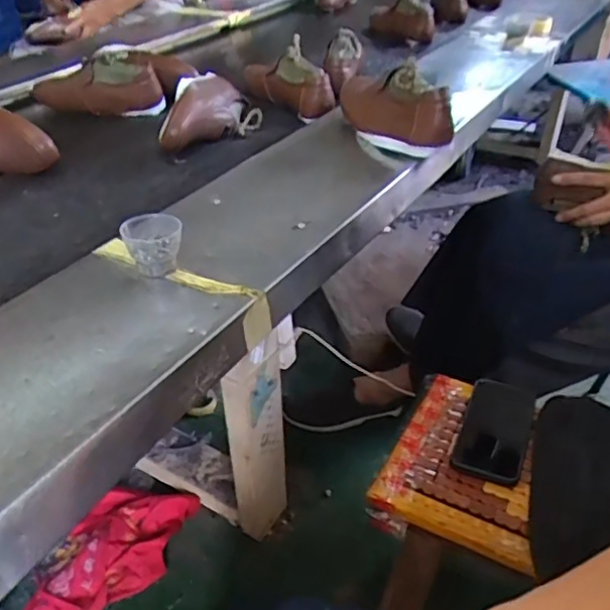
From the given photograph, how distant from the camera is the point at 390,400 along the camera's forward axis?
1368 millimetres

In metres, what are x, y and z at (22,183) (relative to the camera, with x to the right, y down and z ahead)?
(-0.456, -0.197, 0.950)

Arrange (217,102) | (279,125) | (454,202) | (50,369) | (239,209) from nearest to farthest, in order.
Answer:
(50,369) → (239,209) → (217,102) → (279,125) → (454,202)

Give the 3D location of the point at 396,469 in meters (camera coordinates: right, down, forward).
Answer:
(0.111, 0.200, 0.729)

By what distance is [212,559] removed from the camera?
44.64 inches

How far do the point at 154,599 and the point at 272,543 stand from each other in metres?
0.242

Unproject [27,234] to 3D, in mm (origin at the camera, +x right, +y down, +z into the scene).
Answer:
(-385, -98, 814)

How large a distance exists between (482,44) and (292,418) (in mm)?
1031

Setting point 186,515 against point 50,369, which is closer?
point 50,369

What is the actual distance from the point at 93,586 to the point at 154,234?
0.766 metres

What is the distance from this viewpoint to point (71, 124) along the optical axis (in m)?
1.300

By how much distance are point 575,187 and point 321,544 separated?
0.797m

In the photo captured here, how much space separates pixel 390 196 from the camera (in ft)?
2.809

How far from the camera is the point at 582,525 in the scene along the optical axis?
2.070 ft

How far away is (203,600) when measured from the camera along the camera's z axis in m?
1.076

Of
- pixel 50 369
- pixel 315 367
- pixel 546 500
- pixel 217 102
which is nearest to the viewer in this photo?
pixel 50 369

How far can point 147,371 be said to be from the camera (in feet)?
1.712

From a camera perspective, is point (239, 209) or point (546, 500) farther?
point (239, 209)

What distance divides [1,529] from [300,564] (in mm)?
849

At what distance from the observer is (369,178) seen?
0.954 m

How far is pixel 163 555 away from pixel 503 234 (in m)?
0.870

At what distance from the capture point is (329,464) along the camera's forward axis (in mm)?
1300
